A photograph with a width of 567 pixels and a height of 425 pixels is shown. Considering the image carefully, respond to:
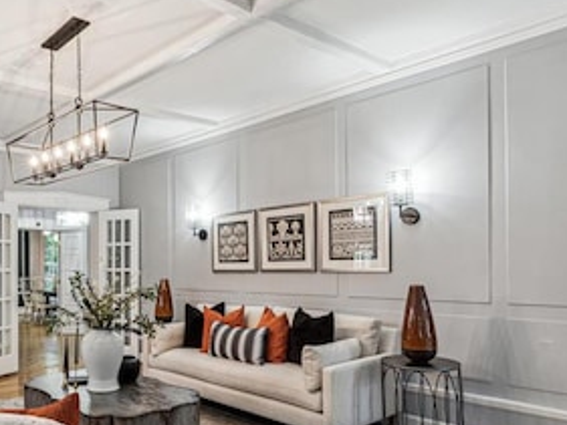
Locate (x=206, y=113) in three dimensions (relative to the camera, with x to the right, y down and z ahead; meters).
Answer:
(-0.76, -0.93, 5.21)

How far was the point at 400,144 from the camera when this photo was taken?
432 centimetres

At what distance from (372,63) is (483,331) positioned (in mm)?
1989

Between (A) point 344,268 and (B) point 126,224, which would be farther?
(B) point 126,224

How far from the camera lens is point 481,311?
3.89m

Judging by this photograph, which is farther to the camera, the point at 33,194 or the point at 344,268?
the point at 33,194

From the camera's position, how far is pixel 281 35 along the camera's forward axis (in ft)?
11.7

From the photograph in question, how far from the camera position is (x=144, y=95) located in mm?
4514

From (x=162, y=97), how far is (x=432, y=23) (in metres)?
2.11

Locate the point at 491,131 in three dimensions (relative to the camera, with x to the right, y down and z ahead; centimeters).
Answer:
(127, -49, 394)

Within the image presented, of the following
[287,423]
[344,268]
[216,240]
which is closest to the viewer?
[287,423]

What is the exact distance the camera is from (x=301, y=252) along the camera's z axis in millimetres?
4864

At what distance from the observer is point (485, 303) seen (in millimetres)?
3870

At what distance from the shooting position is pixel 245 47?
12.2ft

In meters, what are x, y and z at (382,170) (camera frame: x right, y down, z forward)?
(0.70, -0.30, 4.43)

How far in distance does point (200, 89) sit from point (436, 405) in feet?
9.71

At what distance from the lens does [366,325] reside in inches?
162

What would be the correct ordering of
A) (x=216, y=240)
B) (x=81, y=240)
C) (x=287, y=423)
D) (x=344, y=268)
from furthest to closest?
(x=81, y=240)
(x=216, y=240)
(x=344, y=268)
(x=287, y=423)

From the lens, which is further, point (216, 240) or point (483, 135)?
point (216, 240)

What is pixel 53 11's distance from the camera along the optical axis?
2925 millimetres

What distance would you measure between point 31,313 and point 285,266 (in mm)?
7100

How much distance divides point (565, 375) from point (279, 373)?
5.48ft

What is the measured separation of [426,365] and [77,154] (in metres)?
2.57
